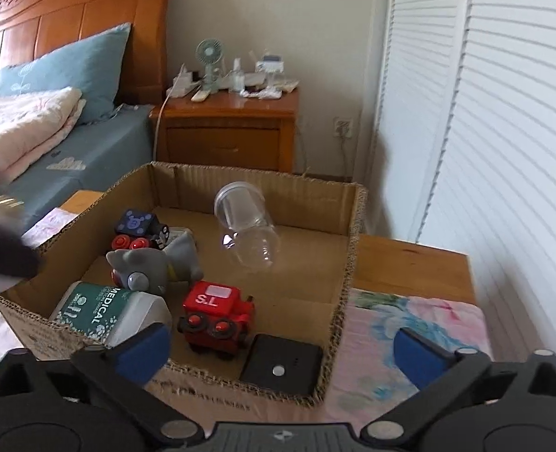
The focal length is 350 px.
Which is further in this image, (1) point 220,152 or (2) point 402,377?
(1) point 220,152

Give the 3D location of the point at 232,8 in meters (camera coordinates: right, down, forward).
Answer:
(-0.182, -0.869, 1.188)

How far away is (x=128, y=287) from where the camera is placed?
0.252 m

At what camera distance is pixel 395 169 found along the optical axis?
108.1 centimetres

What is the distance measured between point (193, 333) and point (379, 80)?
4.377ft

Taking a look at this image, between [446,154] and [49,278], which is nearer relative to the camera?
[49,278]

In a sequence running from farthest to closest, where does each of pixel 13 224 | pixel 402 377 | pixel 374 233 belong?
1. pixel 374 233
2. pixel 402 377
3. pixel 13 224

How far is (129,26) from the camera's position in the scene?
1071mm

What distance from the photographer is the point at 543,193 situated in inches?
12.77

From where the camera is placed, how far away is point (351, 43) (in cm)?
125.0

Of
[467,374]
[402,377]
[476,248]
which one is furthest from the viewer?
[476,248]

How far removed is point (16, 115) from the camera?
2.846 ft

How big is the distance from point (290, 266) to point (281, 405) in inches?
7.48

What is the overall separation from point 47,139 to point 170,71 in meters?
0.633

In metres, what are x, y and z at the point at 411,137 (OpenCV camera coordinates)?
(0.376, -0.256, 0.920)

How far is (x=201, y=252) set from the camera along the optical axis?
0.351 metres

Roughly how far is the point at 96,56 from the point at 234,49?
0.547m

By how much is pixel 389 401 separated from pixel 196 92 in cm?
124.1

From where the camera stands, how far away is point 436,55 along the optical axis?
0.689m

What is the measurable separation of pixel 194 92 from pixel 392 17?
2.621 ft

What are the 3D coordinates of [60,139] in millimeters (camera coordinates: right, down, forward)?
(-668, -275, 906)

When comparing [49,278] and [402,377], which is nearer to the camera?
[402,377]

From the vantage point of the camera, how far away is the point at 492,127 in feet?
1.453
